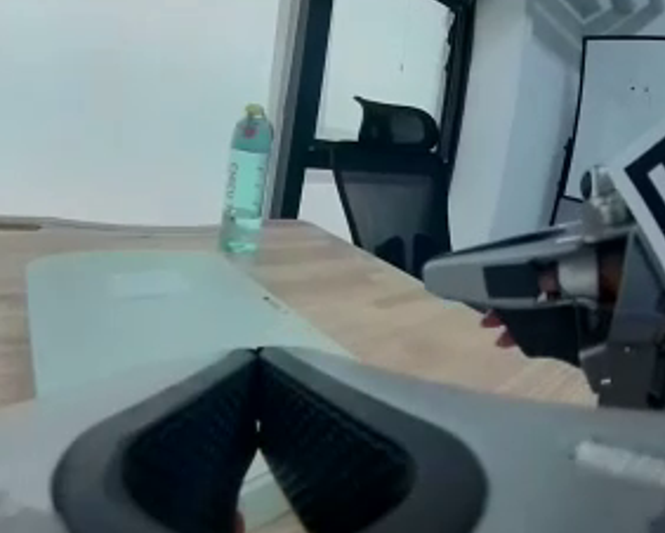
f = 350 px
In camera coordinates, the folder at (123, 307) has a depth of 298 millimetres.
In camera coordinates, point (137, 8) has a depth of 674 millimetres.
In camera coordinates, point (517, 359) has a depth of 486 millimetres.
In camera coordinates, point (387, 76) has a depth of 1274 millimetres.
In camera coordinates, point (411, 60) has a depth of 1324 millimetres.
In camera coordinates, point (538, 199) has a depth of 1830 millimetres.
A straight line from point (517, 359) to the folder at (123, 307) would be 482 millimetres long.
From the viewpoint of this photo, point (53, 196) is 765 millimetres away.
